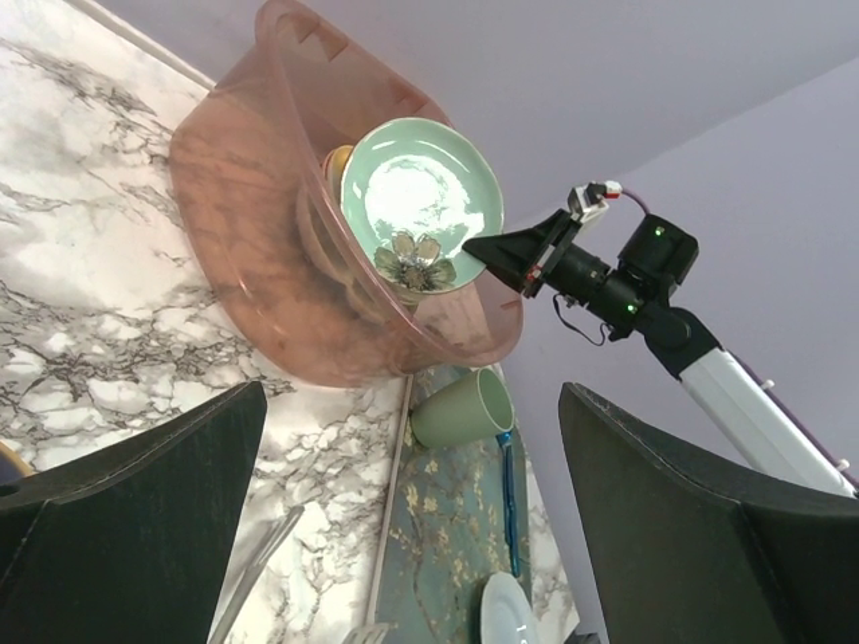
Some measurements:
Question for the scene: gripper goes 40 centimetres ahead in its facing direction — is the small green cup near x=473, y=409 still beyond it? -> No
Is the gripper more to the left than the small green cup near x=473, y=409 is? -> Yes
